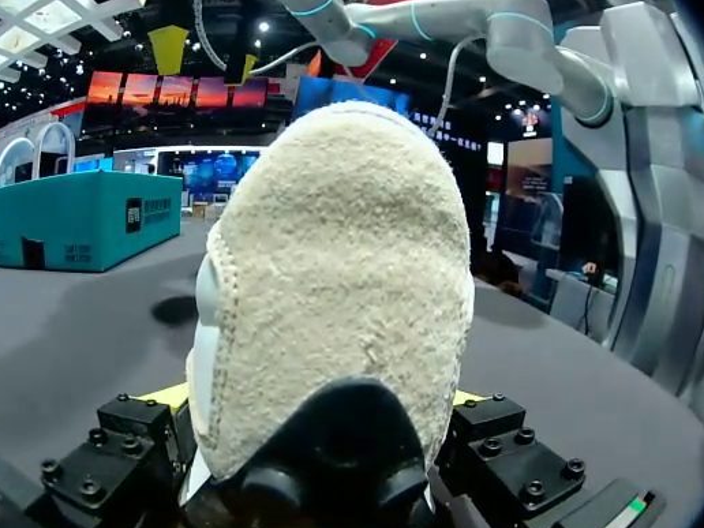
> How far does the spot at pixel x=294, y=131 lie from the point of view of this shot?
Roughly 2.4 inches
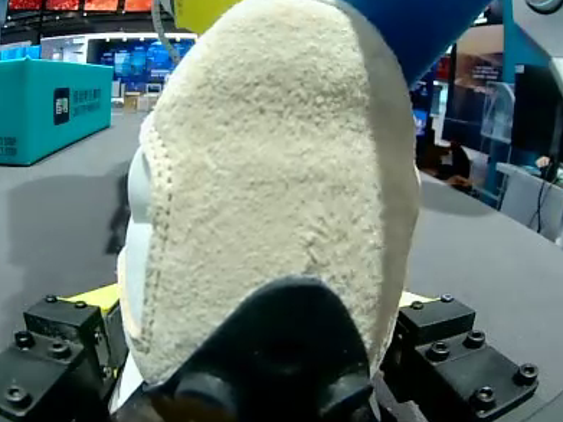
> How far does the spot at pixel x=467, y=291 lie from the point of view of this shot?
Roughly 6.8 inches
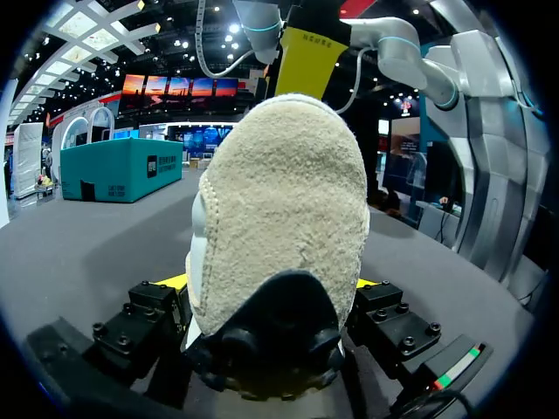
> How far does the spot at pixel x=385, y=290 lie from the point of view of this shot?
Roughly 2.7 inches
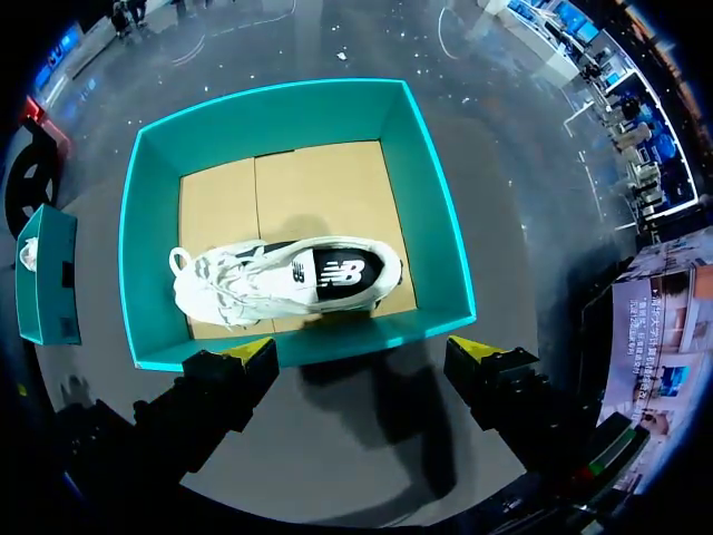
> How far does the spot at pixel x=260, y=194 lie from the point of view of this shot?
Roughly 12.9 inches
